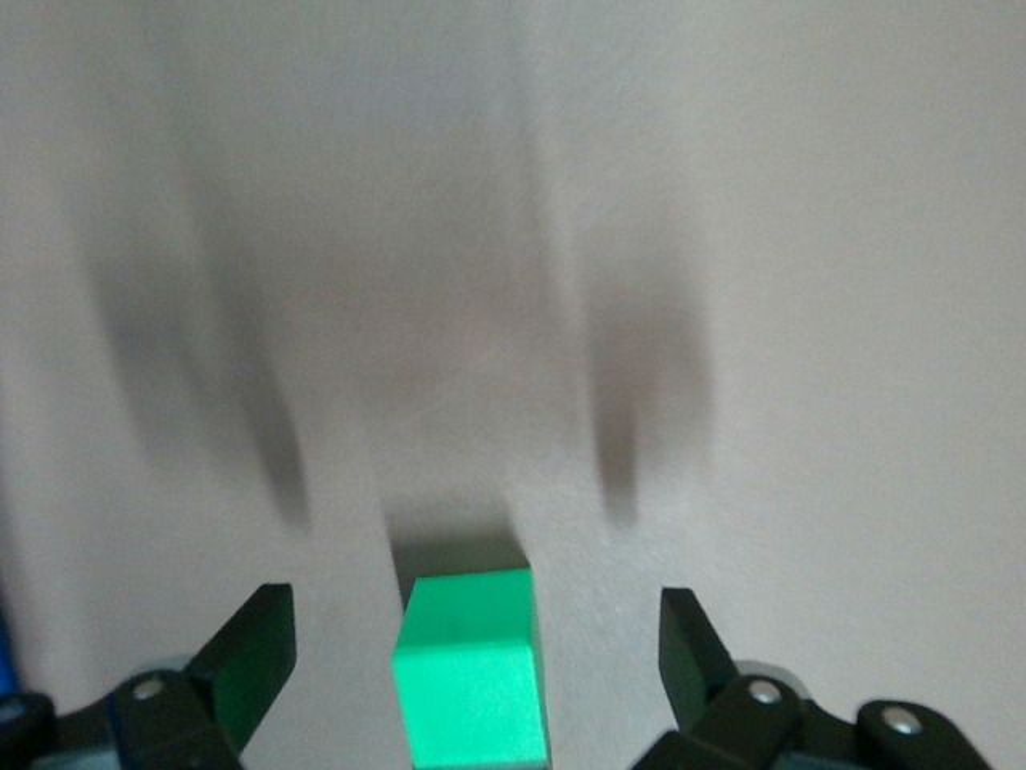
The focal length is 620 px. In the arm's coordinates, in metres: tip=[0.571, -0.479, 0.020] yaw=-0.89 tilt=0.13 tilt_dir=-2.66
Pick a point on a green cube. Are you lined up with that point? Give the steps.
Green cube: pixel (468, 666)
Where the gripper would land: (479, 626)
Gap right in the image ~ 0.000 m
Gap up in the image ~ 0.005 m (as if seen from straight overhead; perspective puts the point's pixel below the landing spot)
Image right, in the arm's axes = (cos(yaw), sin(yaw)) = (cos(-0.89), sin(-0.89)) = (0.629, -0.777)
Image up, in the arm's axes = (-sin(yaw), cos(yaw)) = (0.777, 0.629)
Move = gap right * image right + gap up * image up = 0.000 * (0.629, -0.777) + 0.005 * (0.777, 0.629) = (0.004, 0.003) m
New position = tip + move = (0.571, -0.479) + (0.004, 0.003) = (0.575, -0.476) m
Distance to move = sqrt(0.004**2 + 0.003**2) = 0.005 m
Lined up (within 0.02 m)? 0.005 < 0.02, so yes
